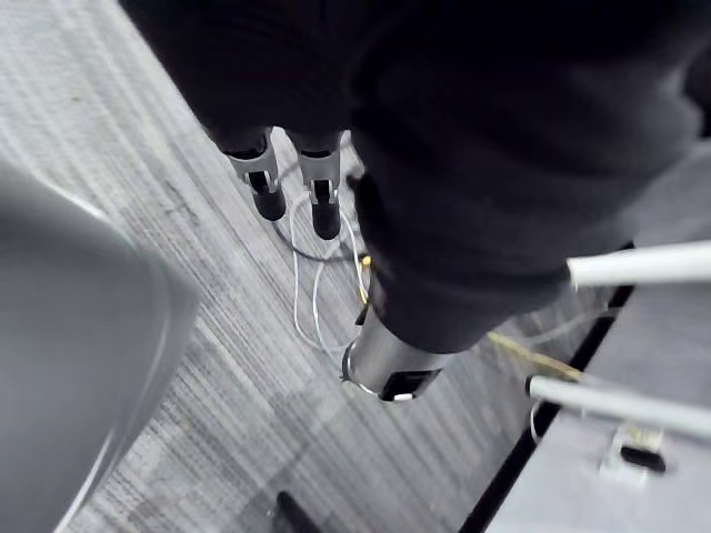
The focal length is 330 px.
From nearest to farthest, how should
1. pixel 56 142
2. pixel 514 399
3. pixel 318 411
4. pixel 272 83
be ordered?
pixel 272 83
pixel 56 142
pixel 318 411
pixel 514 399

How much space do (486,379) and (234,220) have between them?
70.2 centimetres

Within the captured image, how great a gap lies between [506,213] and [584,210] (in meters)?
0.014

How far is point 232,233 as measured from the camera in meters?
0.572

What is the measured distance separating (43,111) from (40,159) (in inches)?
2.69

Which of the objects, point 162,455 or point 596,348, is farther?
point 596,348

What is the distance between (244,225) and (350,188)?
0.235 m

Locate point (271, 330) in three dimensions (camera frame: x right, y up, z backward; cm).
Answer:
(-16.6, -9.5, -59.5)

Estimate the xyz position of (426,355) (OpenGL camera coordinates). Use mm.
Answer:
(24, -30, -129)

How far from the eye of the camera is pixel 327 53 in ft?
0.190

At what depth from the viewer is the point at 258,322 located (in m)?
0.584

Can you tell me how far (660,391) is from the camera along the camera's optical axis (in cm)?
76.9

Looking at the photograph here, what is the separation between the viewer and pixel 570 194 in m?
0.061

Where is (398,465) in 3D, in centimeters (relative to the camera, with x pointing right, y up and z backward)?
(7.1, -40.2, -71.2)

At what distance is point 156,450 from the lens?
496 mm

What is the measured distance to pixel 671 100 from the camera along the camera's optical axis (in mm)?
46

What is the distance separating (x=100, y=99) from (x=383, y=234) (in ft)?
2.007

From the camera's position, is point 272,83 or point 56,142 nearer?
point 272,83

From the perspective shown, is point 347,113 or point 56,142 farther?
point 56,142

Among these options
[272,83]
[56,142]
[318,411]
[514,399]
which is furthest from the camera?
[514,399]

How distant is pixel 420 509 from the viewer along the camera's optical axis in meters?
0.735

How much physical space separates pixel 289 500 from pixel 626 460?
2.221ft

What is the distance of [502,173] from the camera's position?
6.1cm
